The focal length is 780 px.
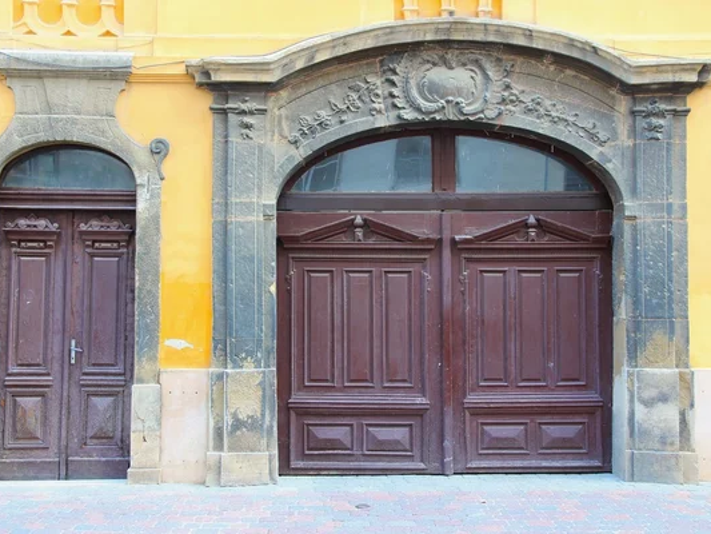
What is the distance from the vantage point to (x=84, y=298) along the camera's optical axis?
712 cm

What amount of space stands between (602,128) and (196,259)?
12.7ft

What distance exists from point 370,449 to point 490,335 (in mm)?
1550

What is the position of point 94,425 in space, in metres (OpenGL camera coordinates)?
(-2.39, -1.45, -7.13)

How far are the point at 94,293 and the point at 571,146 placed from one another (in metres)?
4.57

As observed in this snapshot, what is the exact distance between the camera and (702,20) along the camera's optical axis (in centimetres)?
724

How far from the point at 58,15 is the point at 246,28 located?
5.74 ft

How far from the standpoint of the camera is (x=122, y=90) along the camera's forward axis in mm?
7010

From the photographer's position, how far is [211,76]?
6871 mm

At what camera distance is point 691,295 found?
7.10 metres

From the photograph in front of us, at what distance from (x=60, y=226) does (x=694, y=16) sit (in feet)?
20.1

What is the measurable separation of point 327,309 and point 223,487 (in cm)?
185

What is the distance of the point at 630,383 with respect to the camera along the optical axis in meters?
7.03

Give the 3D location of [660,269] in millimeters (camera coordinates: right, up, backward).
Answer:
(2732, -18, -7057)

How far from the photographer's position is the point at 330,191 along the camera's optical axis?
24.3 ft

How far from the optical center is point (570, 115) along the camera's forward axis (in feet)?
23.6

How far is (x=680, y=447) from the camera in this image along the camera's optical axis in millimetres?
7009

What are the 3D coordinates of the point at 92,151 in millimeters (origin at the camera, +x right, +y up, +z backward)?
(-2405, 1056, -7138)
